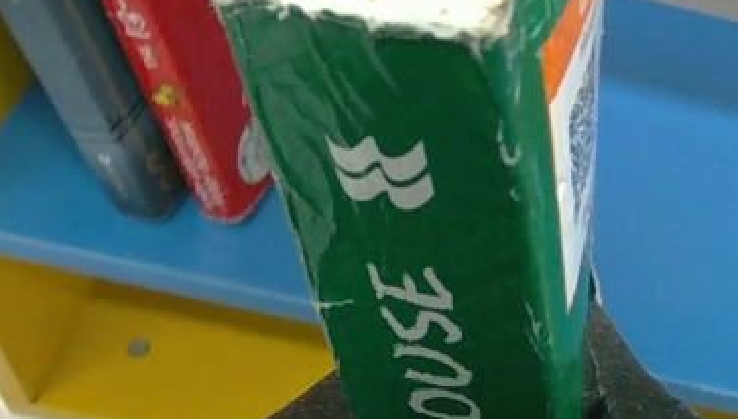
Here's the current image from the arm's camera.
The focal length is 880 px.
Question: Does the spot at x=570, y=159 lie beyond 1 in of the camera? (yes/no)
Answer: yes

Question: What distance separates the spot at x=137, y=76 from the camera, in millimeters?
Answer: Looks like 265 mm.

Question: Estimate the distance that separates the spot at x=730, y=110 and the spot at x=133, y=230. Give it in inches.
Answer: They're about 9.4 in apart.

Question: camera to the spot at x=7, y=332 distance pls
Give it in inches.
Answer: 14.7 in or so.

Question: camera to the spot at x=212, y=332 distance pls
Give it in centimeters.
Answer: 43.3 cm from the camera.

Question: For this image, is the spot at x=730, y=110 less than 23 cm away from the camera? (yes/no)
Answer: no

